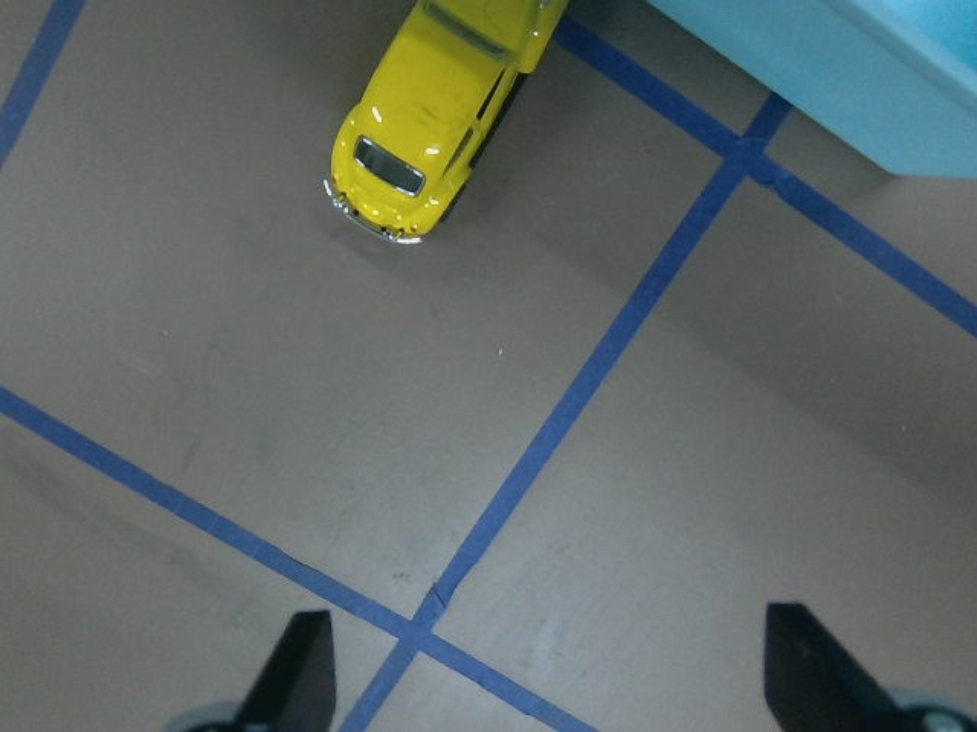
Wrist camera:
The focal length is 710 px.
### Which side of the light-blue bin at pixel column 880, row 69 are the jaws on in the picture, left or right?
A. left
B. right
A. left

### Does the hand show up to the right of the yellow beetle car in the frame?
A. Yes
B. No
A. Yes

### Hey, if I want the gripper to keep clear of the yellow beetle car, should it head down or up in the picture?
A. down
B. up
A. down

